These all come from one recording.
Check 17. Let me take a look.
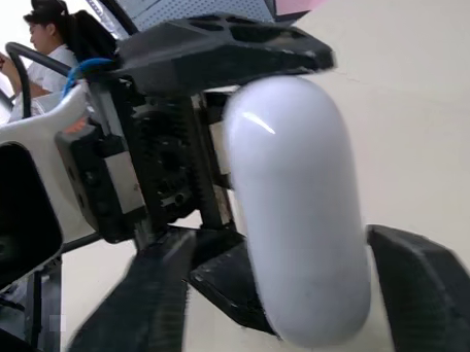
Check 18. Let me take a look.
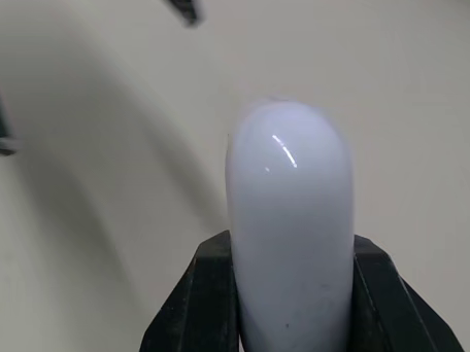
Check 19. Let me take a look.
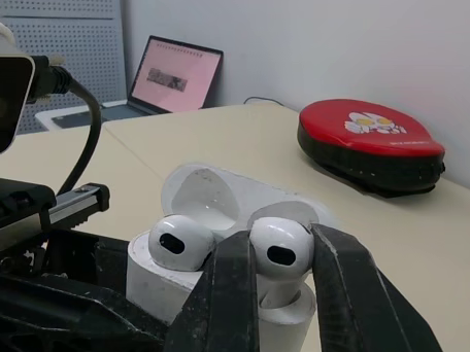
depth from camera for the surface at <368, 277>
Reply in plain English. Looking through the camera, the surface at <368, 277> is about 7.3 centimetres away.
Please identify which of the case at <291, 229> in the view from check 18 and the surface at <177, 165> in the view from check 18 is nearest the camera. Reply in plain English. Looking at the case at <291, 229> in the view from check 18 and the surface at <177, 165> in the view from check 18, the camera sits closer to the case at <291, 229> in the view from check 18.
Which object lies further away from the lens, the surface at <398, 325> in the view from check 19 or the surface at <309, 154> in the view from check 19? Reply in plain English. Depth comparison of the surface at <398, 325> in the view from check 19 and the surface at <309, 154> in the view from check 19: the farther is the surface at <309, 154> in the view from check 19.
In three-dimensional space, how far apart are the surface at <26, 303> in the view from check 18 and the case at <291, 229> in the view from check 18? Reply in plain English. Measured point to point, the surface at <26, 303> in the view from check 18 and the case at <291, 229> in the view from check 18 are 12.5 centimetres apart.
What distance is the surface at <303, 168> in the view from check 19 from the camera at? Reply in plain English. The distance between the lens and the surface at <303, 168> in the view from check 19 is 59.4 centimetres.
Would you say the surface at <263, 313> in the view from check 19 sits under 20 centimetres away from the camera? yes
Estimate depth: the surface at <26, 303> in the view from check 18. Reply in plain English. The z-distance from the camera to the surface at <26, 303> in the view from check 18 is 14.5 centimetres.
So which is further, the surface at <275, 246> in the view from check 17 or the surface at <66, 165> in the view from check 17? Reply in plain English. Between the surface at <275, 246> in the view from check 17 and the surface at <66, 165> in the view from check 17, the one lying at greater depth is the surface at <66, 165> in the view from check 17.
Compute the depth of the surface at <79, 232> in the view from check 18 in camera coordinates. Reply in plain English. The camera's distance to the surface at <79, 232> in the view from check 18 comes out to 16.7 centimetres.
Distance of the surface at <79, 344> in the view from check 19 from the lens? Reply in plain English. Looking through the camera, the surface at <79, 344> in the view from check 19 is about 9.6 centimetres away.
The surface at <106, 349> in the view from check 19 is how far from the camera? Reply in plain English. Judging by eye, the surface at <106, 349> in the view from check 19 is 9.5 centimetres from the camera.
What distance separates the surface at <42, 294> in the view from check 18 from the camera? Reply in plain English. From where the picture was taken, the surface at <42, 294> in the view from check 18 is about 14.8 centimetres away.
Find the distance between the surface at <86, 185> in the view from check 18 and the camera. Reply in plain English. The surface at <86, 185> in the view from check 18 has a depth from the camera of 18.2 centimetres.
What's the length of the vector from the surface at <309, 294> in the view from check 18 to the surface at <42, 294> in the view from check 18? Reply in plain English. The surface at <309, 294> in the view from check 18 and the surface at <42, 294> in the view from check 18 sit about 12.2 centimetres from each other.
